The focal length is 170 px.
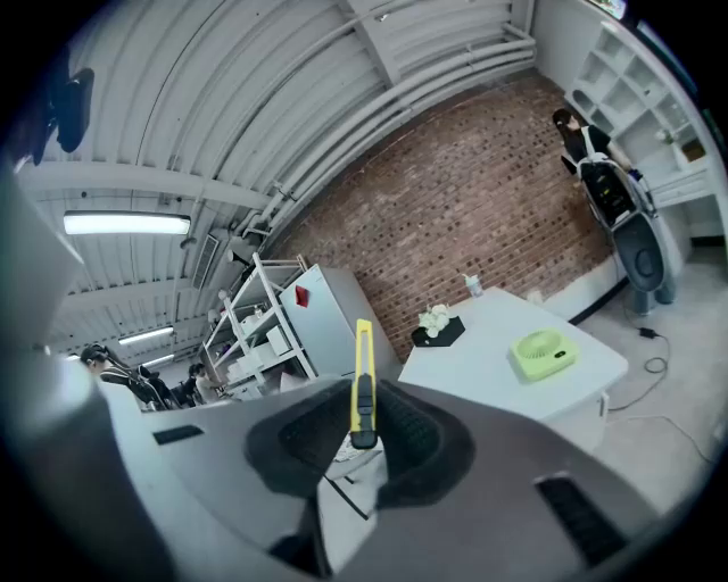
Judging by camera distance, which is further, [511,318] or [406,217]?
[406,217]

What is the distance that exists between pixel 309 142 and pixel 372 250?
4.697 ft

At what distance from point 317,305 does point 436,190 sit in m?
1.442

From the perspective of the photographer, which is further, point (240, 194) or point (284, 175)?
point (284, 175)

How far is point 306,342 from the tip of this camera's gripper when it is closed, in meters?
1.403

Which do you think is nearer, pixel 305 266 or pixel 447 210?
pixel 447 210

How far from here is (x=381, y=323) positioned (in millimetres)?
1760

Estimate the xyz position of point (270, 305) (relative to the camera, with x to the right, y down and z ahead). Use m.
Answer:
(-1.420, 0.162, 2.372)

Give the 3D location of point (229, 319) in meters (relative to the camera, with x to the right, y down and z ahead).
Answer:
(-1.951, 0.368, 2.077)

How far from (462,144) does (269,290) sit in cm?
224.5

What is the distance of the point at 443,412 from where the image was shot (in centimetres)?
6.3

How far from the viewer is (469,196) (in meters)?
1.259

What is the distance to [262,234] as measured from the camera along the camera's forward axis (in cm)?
214.7

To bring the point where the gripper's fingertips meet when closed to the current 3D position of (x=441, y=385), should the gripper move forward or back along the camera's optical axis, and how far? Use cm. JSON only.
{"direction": "forward", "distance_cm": 35.7}

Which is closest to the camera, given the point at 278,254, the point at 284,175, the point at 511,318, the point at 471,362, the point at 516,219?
the point at 471,362

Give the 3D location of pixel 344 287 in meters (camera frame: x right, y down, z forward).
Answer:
(-0.179, -0.061, 1.429)

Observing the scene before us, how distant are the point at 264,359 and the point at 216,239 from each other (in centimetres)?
156.7

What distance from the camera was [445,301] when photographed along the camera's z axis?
1.478m

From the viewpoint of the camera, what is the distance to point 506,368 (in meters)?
0.356

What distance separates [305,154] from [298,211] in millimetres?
710

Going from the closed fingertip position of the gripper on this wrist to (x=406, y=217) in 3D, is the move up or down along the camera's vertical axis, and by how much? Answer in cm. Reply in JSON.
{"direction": "up", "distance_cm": 77.3}

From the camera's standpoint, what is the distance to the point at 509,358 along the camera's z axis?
15.15 inches

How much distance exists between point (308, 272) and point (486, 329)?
117.4 cm

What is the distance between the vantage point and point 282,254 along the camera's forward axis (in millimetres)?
2207

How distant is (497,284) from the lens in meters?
1.273

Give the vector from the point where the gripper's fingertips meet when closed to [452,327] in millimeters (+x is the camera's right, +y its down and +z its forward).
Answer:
(395, 98, 610)

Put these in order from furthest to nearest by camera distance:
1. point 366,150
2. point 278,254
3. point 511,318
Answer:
point 278,254 > point 366,150 > point 511,318
